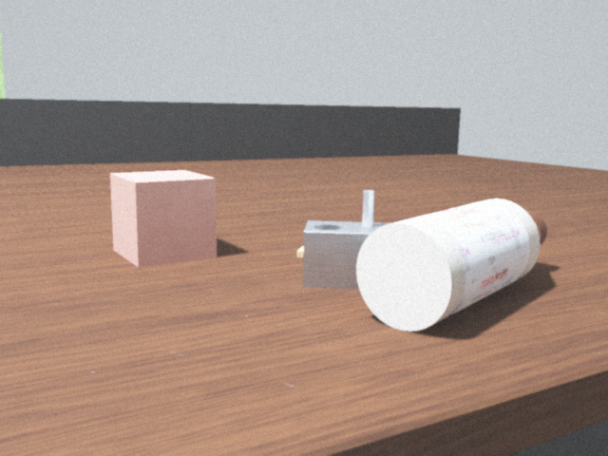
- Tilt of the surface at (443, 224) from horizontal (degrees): 21
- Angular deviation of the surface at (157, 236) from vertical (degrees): 0
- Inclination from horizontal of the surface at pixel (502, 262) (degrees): 87
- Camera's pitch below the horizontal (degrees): 11
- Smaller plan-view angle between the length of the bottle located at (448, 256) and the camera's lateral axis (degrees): 50
